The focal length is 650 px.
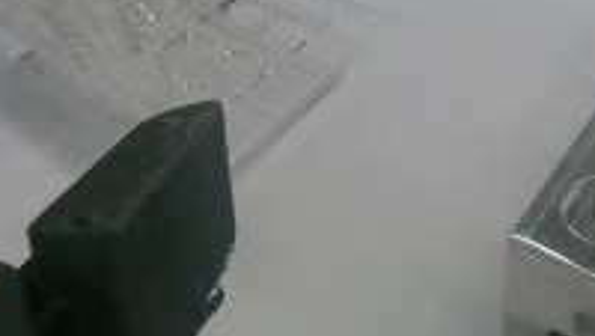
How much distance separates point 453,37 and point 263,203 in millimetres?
120

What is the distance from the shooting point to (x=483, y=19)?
29.9 centimetres

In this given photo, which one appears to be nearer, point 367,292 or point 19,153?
point 367,292

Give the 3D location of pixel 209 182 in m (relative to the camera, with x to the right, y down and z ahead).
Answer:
(-0.012, 0.002, 0.097)

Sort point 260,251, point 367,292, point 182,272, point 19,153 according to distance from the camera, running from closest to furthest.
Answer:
point 182,272
point 367,292
point 260,251
point 19,153

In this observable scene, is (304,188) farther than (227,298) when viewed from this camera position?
Yes

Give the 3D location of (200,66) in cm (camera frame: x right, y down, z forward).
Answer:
(-4.3, -4.7, 31.1)

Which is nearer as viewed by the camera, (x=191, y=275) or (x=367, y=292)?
(x=191, y=275)

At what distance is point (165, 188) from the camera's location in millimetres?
83

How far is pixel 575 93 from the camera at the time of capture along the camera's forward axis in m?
0.255

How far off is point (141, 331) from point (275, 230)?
0.170m

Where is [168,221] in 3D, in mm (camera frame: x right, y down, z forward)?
(-15, 6, 83)

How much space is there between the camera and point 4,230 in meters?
0.275

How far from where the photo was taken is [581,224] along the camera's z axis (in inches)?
5.27

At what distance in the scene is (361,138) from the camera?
0.267 meters

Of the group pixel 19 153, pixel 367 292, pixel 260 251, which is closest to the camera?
pixel 367 292

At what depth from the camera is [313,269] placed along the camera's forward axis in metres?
0.231

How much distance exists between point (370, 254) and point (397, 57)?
4.16 inches

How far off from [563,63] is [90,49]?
0.197 meters

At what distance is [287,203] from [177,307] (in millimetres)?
168

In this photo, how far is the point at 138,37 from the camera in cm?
22.0

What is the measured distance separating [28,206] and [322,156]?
0.119m

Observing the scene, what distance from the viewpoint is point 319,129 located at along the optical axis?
275mm
